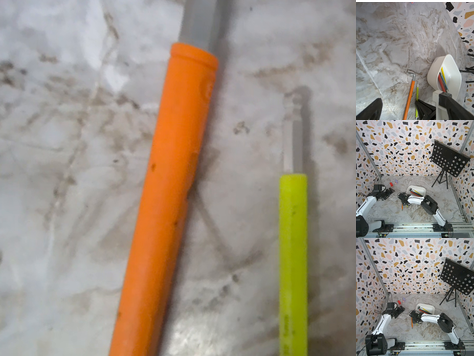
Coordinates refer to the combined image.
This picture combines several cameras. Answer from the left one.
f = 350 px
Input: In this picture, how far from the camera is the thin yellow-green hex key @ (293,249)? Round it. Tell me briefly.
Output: Approximately 8cm.
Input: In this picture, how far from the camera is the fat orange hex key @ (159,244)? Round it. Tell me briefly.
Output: Approximately 9cm.
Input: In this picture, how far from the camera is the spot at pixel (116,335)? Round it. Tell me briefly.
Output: Approximately 10cm.
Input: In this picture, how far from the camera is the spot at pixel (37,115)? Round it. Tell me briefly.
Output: Approximately 12cm.
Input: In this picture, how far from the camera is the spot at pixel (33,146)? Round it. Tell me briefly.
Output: Approximately 12cm.
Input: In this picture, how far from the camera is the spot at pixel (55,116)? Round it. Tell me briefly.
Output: Approximately 12cm.
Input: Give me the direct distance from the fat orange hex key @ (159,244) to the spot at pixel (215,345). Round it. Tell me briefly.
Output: roughly 3cm
